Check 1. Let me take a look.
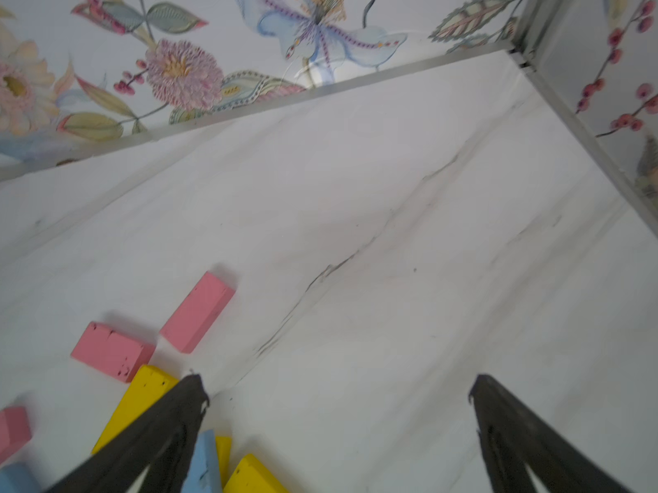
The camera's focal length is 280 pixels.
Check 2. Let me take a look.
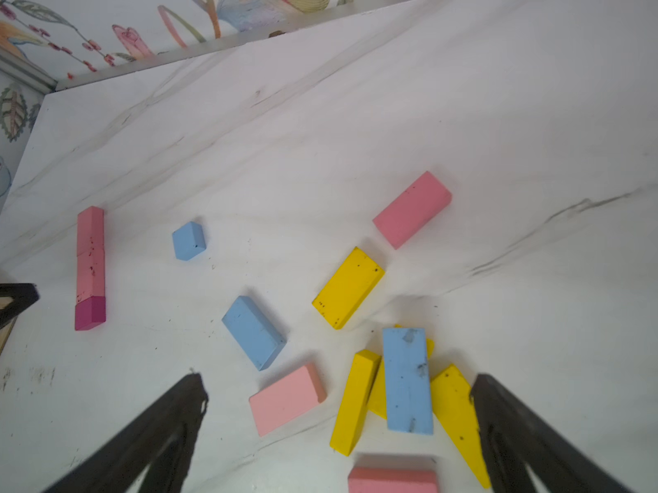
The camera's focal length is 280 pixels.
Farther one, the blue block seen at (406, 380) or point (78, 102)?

Point (78, 102) lies farther out.

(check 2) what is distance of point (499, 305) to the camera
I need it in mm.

Estimated at 203 millimetres.

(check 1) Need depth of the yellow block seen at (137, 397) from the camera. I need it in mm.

That's 223 millimetres.

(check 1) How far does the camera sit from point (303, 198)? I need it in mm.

297 millimetres or so.

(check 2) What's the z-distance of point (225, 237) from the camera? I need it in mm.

305 millimetres or so.

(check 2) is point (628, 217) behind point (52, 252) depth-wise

No

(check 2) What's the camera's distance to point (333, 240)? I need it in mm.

Depth: 260 millimetres.

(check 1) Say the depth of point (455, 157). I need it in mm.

I'd say 298 millimetres.

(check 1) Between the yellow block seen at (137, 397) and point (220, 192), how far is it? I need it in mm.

About 192 millimetres, straight-line.

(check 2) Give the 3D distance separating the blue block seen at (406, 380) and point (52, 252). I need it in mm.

About 511 millimetres.

